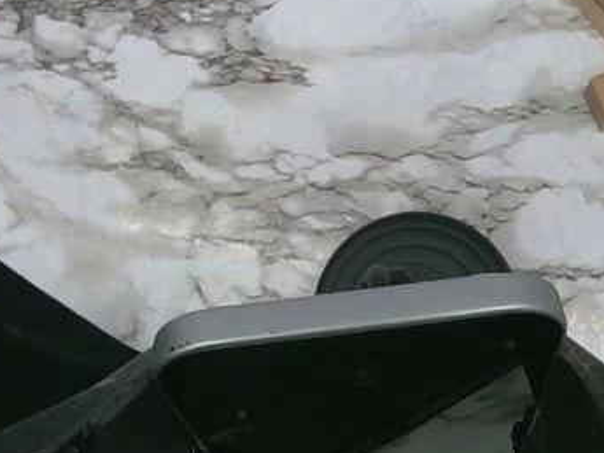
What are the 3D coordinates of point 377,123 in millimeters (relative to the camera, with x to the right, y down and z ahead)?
(44, -59, 397)

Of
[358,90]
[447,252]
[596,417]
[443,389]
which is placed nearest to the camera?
[596,417]

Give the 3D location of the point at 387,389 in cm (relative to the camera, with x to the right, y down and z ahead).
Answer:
(1.6, 3.0, 12.3)

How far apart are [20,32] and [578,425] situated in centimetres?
44.9

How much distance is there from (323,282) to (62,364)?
0.229 meters

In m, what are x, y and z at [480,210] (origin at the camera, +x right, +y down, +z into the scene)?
(0.099, -0.009, 0.374)

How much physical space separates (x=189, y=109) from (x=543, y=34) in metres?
0.212

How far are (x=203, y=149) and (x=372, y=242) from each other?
0.394 feet

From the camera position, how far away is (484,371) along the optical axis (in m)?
0.118

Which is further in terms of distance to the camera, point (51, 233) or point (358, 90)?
point (51, 233)

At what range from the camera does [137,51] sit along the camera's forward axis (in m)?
0.443

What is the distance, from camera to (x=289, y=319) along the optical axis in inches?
4.27

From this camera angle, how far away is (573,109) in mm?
371

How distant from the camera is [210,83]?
1.401 feet

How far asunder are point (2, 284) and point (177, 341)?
2.23 inches

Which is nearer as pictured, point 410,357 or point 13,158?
point 410,357

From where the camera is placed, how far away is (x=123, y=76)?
1.450 feet

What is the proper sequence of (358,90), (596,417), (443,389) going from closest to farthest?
(596,417) → (443,389) → (358,90)

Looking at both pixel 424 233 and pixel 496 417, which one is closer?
pixel 496 417

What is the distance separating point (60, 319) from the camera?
0.513 feet

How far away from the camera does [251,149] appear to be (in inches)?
16.27

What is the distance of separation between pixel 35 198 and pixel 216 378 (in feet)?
1.171

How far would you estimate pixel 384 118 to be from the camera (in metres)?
0.397
